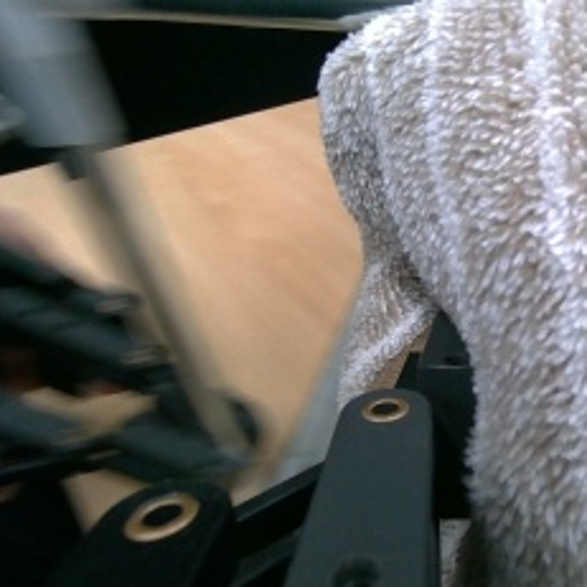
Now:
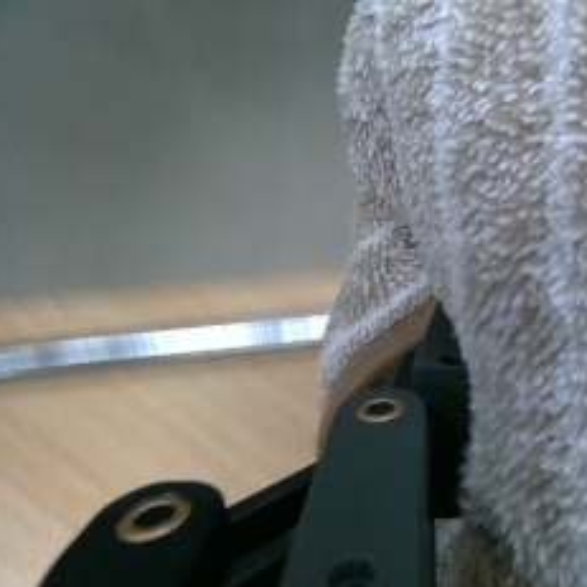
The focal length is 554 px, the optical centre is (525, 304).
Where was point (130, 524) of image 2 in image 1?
on the gripper
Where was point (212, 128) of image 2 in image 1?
hidden
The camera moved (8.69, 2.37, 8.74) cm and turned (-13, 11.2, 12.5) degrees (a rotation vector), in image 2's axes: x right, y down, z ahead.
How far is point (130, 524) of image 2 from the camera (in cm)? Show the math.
Same point in image 1: it moves with the camera, so can't triangulate
Estimated depth ≈ 5.7 cm
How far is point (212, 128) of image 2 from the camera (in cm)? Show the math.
Same point in image 1: hidden, so can't triangulate
Estimated depth ≈ 21.9 cm
